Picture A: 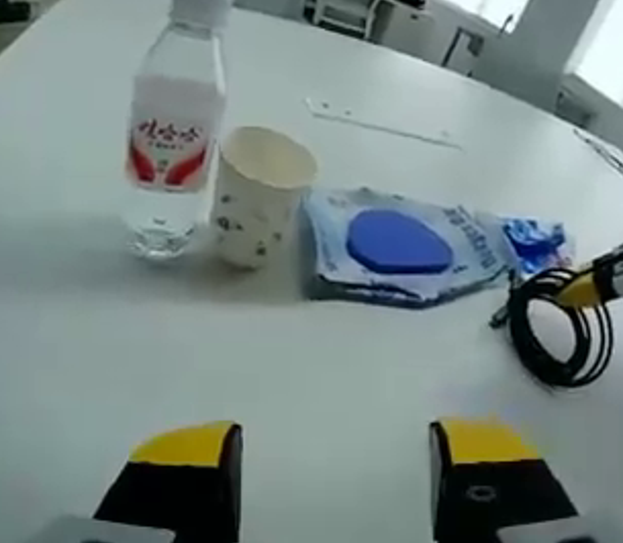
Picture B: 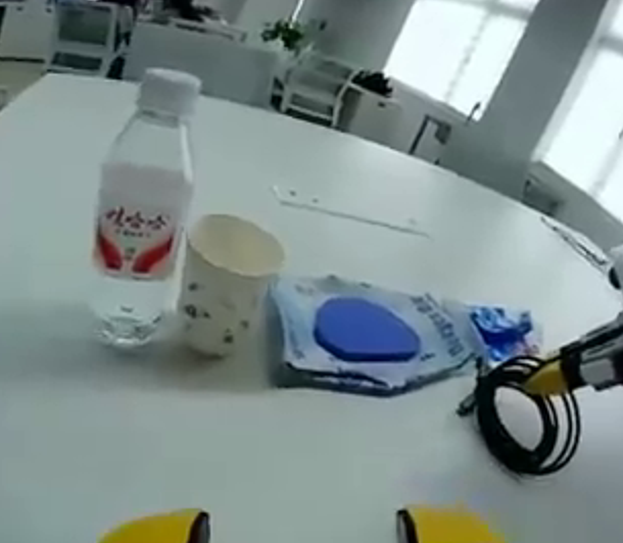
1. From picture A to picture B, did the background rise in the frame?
no
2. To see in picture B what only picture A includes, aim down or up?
down
